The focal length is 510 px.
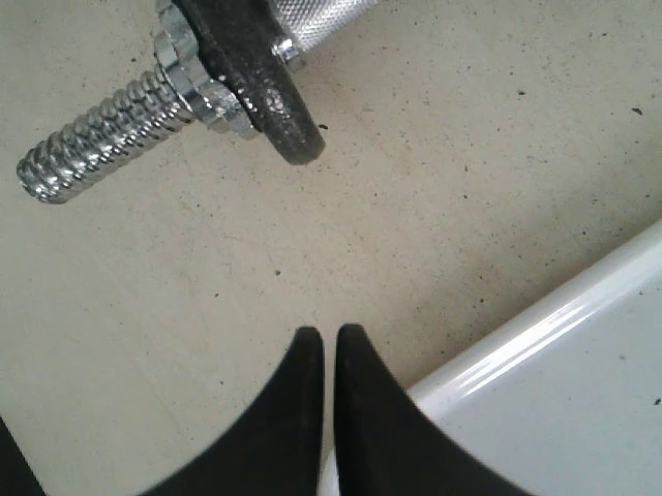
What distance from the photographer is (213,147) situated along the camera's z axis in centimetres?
24.0

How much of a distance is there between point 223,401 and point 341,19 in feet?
0.58

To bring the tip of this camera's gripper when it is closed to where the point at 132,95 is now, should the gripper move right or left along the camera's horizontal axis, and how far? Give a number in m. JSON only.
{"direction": "left", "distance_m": 0.070}

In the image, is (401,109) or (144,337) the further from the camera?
(144,337)

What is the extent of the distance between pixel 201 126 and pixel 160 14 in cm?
7.4

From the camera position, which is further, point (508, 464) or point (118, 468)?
point (118, 468)

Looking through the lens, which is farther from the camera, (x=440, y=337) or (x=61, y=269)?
(x=61, y=269)

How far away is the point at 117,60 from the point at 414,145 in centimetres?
15.0

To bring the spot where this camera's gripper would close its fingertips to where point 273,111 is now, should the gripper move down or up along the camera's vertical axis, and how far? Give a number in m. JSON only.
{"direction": "up", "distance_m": 0.067}

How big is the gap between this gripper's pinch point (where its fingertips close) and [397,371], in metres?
0.11

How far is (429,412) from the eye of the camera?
218 millimetres

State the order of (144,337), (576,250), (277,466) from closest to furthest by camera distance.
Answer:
(277,466)
(576,250)
(144,337)

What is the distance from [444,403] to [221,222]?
0.419ft

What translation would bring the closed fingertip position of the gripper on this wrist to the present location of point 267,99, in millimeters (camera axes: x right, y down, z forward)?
(-18, -70, 32)

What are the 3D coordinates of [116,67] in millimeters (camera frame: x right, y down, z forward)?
(-103, -77, 249)

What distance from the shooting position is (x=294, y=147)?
168 mm

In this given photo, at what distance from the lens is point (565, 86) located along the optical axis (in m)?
0.20

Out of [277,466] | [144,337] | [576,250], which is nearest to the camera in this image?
[277,466]

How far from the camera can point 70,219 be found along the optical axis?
259 millimetres

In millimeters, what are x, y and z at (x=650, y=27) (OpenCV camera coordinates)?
(123, -76, 196)

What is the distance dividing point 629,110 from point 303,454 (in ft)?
0.63

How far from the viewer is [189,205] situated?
9.61 inches

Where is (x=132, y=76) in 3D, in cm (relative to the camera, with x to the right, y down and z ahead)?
(-9.5, -7.2, 24.8)

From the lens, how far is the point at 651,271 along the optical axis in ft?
0.65

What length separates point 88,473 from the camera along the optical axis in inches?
10.36

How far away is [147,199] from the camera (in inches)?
9.80

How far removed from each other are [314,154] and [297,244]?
6.6 centimetres
